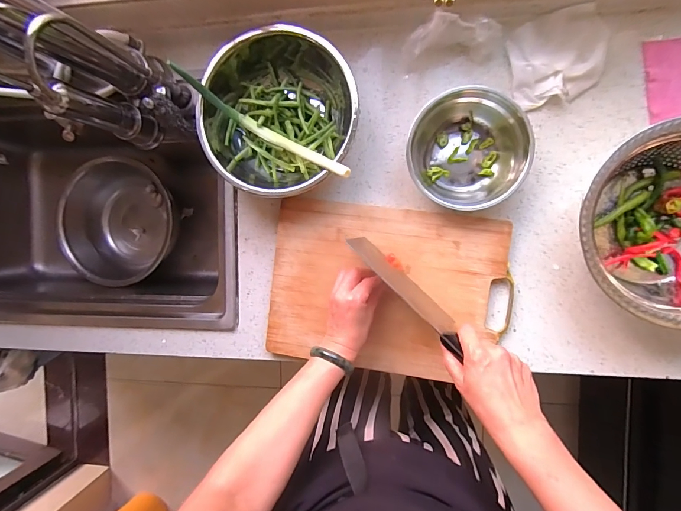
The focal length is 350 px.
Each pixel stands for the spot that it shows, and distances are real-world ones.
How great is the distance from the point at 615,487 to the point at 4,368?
61.24 inches

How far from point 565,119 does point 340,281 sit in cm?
41.0

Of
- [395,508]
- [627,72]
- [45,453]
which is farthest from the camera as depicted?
[45,453]

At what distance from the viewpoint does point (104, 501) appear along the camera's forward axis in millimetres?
1465

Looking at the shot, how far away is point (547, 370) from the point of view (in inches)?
21.30

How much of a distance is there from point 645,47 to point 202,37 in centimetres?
67.3

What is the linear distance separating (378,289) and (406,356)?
0.412 feet

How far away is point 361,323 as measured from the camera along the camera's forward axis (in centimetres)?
48.9

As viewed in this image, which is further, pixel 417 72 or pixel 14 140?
pixel 14 140

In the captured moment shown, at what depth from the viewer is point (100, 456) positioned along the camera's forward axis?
1.627 m

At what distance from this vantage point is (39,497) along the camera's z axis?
4.366ft

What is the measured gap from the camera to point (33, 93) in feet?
1.397

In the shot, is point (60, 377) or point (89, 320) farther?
point (60, 377)

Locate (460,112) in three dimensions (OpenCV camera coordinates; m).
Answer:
(0.182, -0.216, 0.534)

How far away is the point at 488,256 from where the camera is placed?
0.526 meters

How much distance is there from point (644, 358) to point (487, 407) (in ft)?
1.050

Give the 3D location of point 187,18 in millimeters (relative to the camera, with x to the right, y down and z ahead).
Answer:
(-242, -376, 557)

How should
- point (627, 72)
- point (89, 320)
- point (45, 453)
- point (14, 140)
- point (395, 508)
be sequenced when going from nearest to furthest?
point (395, 508), point (627, 72), point (89, 320), point (14, 140), point (45, 453)

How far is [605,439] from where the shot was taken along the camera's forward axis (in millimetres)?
1066

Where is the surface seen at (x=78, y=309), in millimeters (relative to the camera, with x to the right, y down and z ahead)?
(-490, 101, 658)

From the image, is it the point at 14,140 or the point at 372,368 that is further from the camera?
the point at 14,140

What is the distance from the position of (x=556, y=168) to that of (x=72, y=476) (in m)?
1.976

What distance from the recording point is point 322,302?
0.561m
